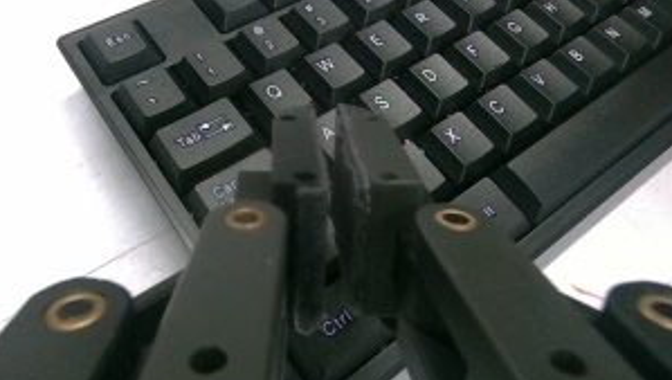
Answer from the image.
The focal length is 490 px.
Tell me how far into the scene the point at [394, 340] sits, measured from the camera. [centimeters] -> 11.0 centimetres
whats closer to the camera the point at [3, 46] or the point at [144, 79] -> The point at [144, 79]
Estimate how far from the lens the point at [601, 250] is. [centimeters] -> 14.8 centimetres
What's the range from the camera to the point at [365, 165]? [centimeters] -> 7.9 centimetres
